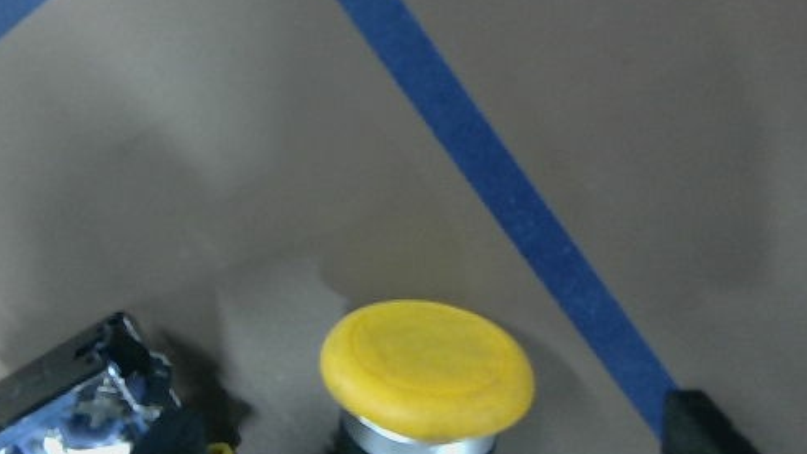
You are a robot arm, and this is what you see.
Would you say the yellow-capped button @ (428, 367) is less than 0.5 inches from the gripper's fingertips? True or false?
False
